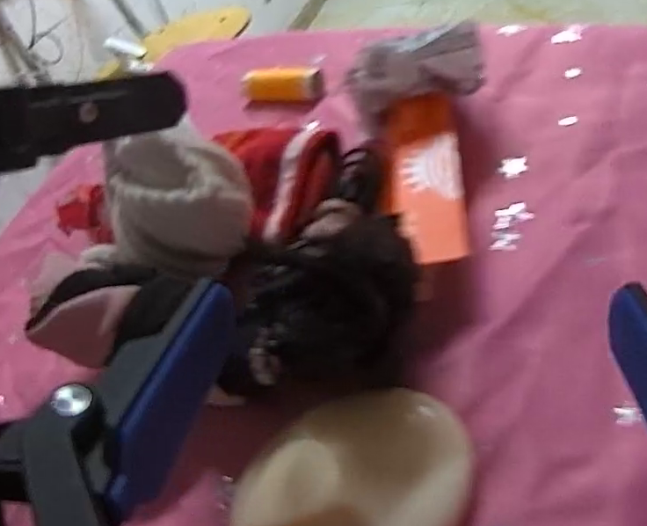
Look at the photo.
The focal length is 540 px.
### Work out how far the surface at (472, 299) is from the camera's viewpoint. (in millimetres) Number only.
181

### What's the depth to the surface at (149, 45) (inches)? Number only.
43.0

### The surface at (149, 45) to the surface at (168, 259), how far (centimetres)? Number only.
106.3

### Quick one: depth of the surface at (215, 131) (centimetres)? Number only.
31.6

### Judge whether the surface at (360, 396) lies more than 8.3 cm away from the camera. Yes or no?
Yes

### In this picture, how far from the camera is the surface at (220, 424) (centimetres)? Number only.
18.6

